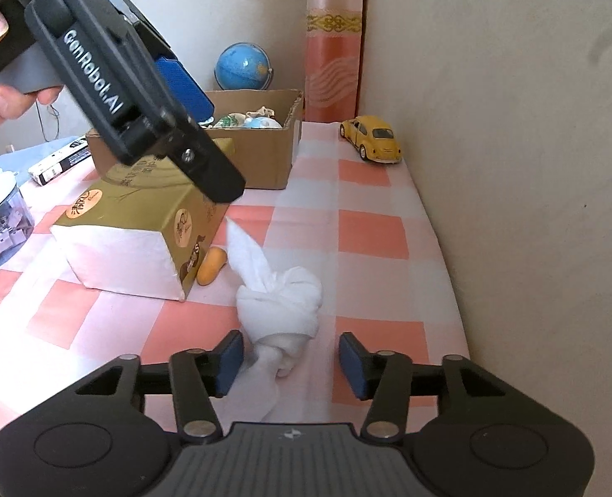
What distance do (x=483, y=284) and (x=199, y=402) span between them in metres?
0.17

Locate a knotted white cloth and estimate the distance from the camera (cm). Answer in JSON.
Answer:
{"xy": [282, 302], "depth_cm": 14.3}

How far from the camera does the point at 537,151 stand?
4.75 inches

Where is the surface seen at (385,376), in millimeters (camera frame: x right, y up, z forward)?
(22, -35, 79)

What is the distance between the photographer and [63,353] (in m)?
0.14

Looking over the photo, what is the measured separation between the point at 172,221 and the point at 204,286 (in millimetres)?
53

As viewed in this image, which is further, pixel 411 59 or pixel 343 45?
pixel 343 45

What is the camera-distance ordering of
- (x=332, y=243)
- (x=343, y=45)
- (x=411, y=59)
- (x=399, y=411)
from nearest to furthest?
(x=399, y=411) → (x=332, y=243) → (x=411, y=59) → (x=343, y=45)

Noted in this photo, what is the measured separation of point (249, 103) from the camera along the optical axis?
0.36 m

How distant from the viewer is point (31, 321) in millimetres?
159

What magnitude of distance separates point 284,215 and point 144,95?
19.2 cm

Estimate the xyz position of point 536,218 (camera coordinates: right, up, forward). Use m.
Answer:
(0.116, 0.017, 0.124)

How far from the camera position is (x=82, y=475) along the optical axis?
0.03m

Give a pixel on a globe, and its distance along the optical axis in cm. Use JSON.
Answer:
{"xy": [243, 67], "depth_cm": 90.8}

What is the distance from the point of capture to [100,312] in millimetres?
174

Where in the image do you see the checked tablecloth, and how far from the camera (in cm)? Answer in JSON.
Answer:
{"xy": [370, 235], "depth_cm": 24.2}

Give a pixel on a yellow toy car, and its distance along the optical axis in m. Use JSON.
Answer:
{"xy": [371, 137], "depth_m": 0.340}

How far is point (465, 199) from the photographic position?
0.673 ft

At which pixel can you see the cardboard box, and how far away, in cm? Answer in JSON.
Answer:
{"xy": [261, 165], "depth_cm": 27.4}

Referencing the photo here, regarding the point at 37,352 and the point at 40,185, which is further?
the point at 40,185

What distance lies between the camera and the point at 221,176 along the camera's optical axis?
0.408ft

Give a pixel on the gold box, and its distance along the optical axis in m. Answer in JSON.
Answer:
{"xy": [136, 203], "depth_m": 0.165}

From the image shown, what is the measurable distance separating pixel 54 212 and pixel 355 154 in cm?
36.9
